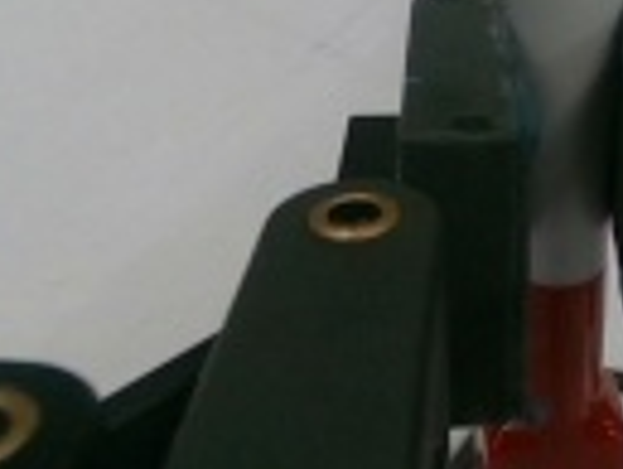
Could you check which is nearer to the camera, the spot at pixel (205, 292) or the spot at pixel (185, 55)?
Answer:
The spot at pixel (205, 292)
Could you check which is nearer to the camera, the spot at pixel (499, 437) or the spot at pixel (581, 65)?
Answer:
The spot at pixel (581, 65)
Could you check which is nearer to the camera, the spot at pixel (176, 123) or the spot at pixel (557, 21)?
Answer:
The spot at pixel (557, 21)
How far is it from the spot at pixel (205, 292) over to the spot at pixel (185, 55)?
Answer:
5cm
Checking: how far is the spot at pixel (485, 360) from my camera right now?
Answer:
8cm
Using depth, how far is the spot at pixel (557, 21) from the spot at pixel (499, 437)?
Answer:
4cm
